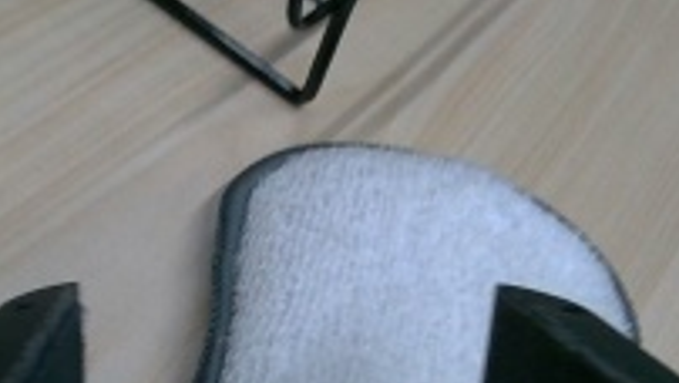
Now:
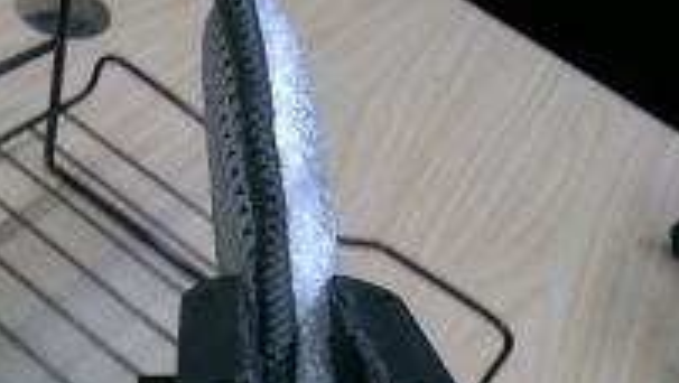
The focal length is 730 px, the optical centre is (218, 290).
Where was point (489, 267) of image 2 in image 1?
out of view
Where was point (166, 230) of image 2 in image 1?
out of view
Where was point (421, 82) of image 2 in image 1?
out of view
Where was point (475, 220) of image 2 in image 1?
out of view
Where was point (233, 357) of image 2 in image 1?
on the gripper
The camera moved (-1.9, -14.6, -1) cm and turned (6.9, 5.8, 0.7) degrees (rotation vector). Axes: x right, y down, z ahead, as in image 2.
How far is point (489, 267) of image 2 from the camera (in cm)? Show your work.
In image 1: out of view, so can't triangulate
Depth by eye ≈ 35.5 cm
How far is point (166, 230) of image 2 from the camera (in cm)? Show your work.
In image 1: out of view, so can't triangulate
Depth by eye ≈ 31.1 cm
